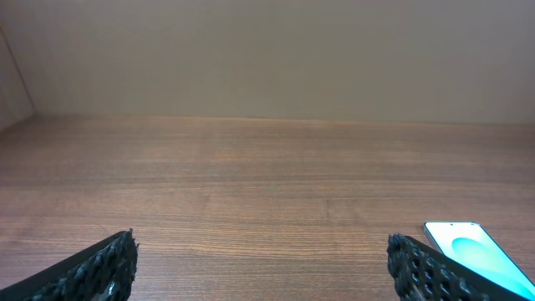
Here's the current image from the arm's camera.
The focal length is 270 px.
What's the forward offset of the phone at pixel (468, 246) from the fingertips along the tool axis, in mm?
156 millimetres
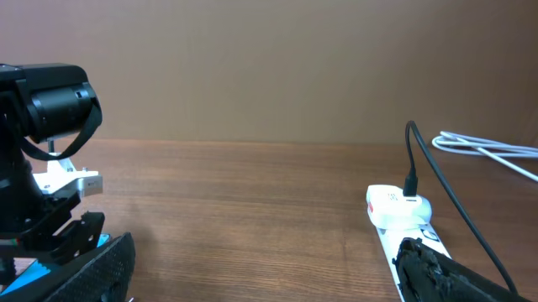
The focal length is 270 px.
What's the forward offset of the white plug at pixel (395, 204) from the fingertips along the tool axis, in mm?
206 millimetres
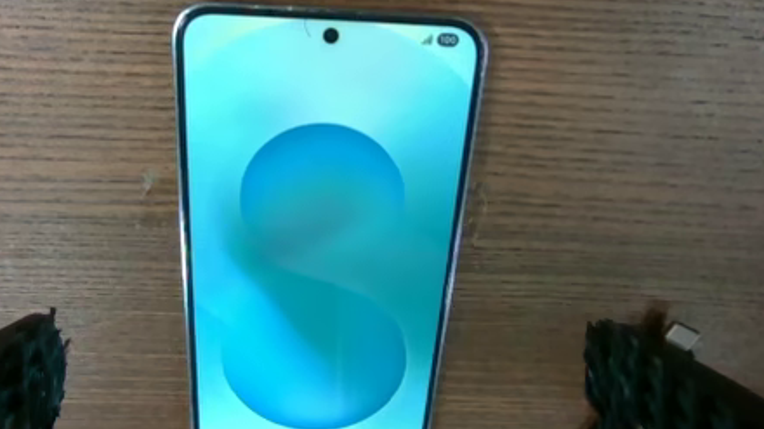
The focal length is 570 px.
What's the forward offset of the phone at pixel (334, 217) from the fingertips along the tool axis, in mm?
49 millimetres
